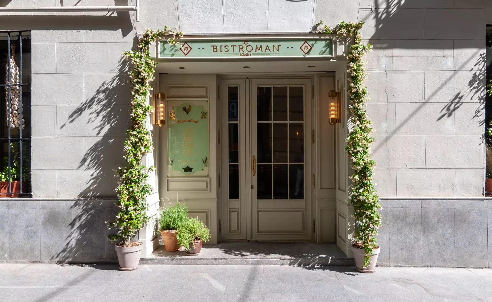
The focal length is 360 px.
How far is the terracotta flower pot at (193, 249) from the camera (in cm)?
547.7
